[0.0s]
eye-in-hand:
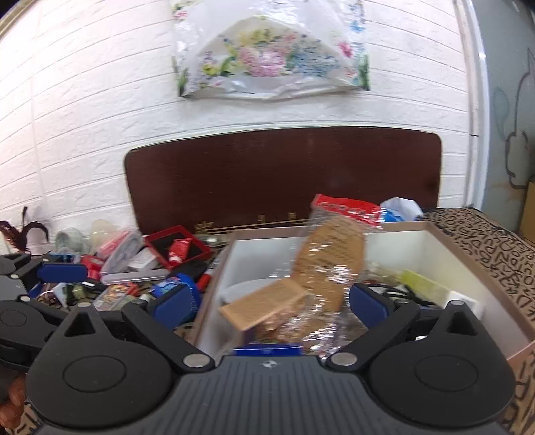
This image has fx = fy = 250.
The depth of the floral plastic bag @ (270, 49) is 16.3 in.
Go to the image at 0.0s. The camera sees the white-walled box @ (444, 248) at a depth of 11.0 in.
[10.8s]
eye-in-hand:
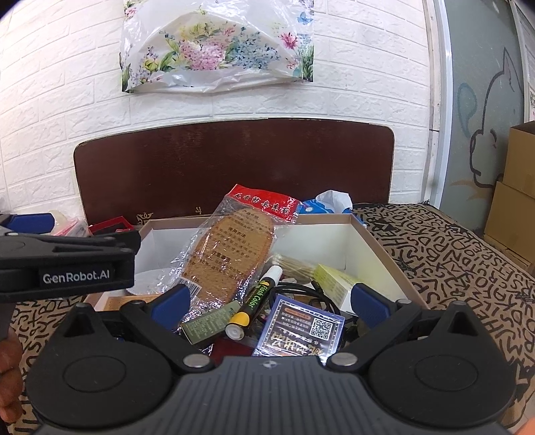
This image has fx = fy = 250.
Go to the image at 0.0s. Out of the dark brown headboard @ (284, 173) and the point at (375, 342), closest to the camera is the point at (375, 342).
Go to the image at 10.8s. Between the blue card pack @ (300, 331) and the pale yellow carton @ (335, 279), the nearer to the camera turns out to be the blue card pack.
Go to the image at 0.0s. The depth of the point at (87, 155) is 18.9 in.
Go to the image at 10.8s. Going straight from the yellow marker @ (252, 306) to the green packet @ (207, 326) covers 1.8 in.
